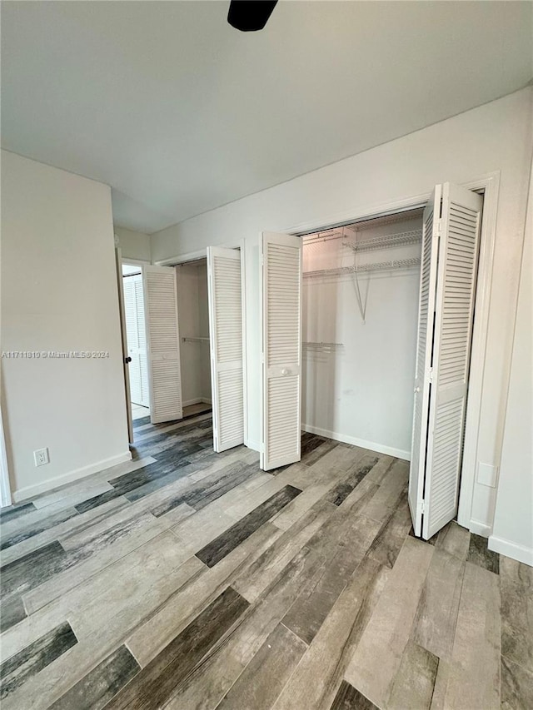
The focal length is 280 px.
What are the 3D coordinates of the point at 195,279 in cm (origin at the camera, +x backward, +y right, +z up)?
(-479, -121, 129)

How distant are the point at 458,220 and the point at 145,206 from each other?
2985 mm

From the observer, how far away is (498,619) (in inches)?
52.9

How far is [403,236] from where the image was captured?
2.64m

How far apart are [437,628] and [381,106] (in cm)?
277

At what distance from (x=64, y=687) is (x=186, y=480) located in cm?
144

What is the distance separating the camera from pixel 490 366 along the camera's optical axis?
5.69 ft

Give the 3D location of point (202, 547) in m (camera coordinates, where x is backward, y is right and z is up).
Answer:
(-1.78, -0.40, -1.22)

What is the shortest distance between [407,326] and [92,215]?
3103 millimetres

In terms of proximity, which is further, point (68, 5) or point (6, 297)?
point (6, 297)

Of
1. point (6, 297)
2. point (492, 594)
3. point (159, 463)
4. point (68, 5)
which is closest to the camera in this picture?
point (68, 5)

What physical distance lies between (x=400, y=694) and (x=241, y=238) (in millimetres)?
3214

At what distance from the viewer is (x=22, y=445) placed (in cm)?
227

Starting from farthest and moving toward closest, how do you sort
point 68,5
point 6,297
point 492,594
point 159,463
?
point 159,463
point 6,297
point 492,594
point 68,5

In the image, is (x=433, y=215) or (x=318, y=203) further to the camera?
(x=318, y=203)

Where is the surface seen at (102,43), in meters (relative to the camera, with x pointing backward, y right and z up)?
(-1.27, -0.74, 1.40)

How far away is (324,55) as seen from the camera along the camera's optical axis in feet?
4.40

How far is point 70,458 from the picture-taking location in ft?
8.29

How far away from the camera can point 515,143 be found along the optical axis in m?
1.57

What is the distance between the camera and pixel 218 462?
2.84 metres

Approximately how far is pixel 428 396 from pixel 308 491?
1.25 meters

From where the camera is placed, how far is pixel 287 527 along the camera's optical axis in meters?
1.94

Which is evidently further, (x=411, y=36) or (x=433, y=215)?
(x=433, y=215)
